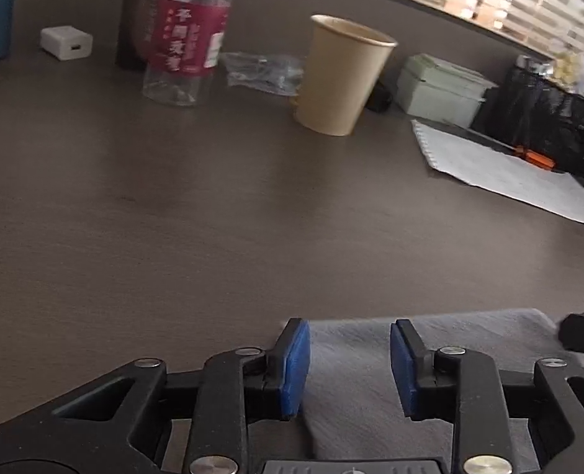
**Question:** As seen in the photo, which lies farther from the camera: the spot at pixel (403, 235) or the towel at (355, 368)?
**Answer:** The spot at pixel (403, 235)

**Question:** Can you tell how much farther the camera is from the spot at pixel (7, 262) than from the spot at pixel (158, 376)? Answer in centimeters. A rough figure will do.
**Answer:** 10 centimeters

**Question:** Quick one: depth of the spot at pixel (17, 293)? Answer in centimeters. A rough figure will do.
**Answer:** 18 centimeters

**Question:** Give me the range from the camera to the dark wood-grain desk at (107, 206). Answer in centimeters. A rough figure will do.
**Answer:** 24 centimeters

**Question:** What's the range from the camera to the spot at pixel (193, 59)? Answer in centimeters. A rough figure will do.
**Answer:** 35 centimeters

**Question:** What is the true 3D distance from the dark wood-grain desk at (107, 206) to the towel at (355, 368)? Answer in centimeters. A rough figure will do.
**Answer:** 16 centimeters

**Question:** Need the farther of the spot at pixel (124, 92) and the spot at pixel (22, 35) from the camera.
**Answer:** The spot at pixel (22, 35)

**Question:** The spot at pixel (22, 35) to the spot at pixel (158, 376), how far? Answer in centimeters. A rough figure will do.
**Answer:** 53 centimeters

